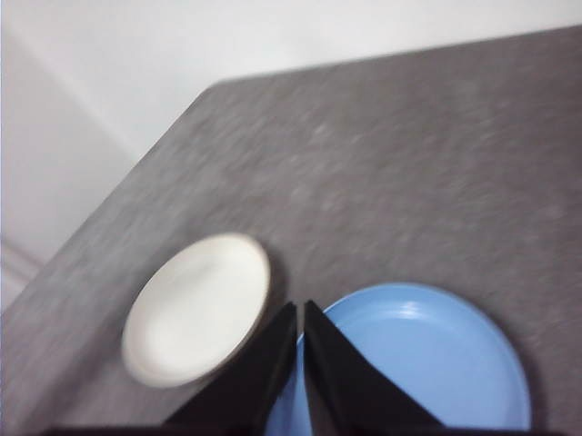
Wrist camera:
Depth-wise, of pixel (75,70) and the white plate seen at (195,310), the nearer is the white plate seen at (195,310).
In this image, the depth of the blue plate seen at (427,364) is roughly three hundred fifty-four millimetres.
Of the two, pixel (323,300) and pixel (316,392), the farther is pixel (323,300).
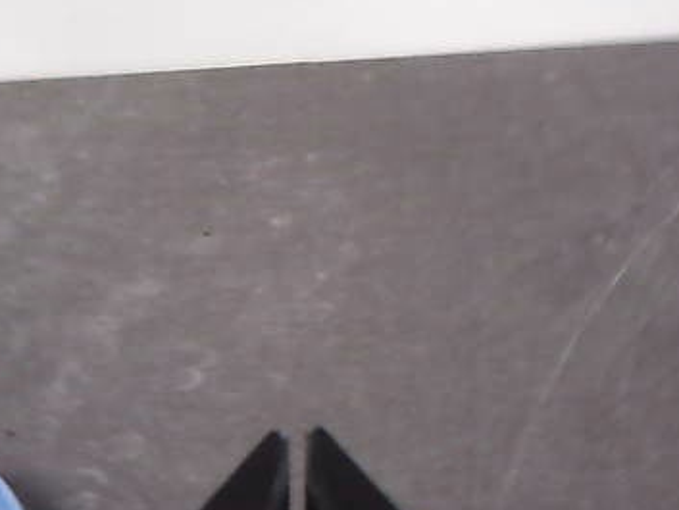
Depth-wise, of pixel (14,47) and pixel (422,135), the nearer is pixel (422,135).
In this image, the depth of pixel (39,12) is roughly six hundred seventy-four millimetres.
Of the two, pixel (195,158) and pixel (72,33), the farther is pixel (72,33).
